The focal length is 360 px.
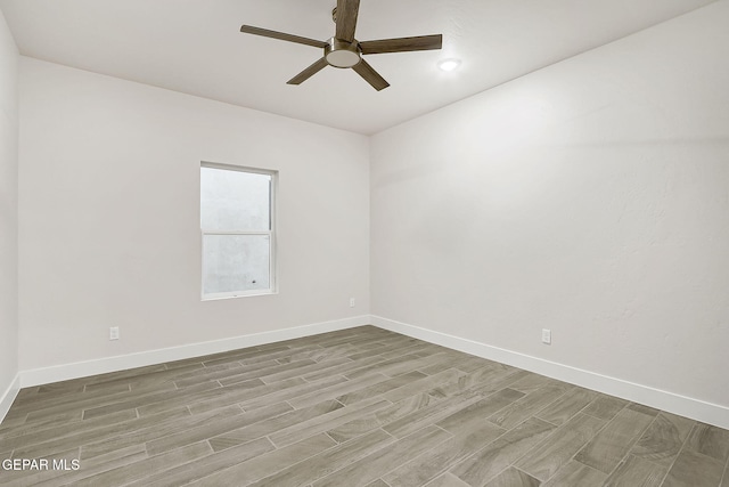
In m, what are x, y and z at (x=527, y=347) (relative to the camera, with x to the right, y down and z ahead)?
(1.53, 0.97, 3.34)

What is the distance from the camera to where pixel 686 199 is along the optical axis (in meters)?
2.46

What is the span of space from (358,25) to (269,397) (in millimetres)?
2807

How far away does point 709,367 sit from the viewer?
236cm

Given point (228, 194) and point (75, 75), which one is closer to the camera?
point (75, 75)

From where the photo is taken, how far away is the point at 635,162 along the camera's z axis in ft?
8.79

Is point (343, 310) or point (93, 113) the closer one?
point (93, 113)

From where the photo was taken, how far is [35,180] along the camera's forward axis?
300 cm

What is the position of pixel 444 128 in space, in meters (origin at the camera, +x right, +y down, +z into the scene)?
(0.92, -1.32, 4.11)

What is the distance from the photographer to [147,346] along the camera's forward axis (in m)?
3.47

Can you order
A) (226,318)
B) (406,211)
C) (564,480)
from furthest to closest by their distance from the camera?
(406,211) > (226,318) > (564,480)

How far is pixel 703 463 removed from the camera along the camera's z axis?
1936 mm

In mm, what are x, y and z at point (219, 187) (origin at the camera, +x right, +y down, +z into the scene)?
(-1641, -631, 4043)

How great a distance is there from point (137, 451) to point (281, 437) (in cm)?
80

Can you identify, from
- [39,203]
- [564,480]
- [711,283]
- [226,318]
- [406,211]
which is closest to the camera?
[564,480]

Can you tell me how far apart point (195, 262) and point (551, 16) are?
3763 millimetres

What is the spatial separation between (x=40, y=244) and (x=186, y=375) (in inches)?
64.5

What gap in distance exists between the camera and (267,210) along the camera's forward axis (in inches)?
174

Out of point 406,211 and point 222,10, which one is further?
point 406,211

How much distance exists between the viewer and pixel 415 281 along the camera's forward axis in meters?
4.50

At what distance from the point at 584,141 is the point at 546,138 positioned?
1.10 feet

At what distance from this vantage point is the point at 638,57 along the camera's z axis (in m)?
2.66

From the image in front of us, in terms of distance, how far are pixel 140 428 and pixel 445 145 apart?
3.77 metres
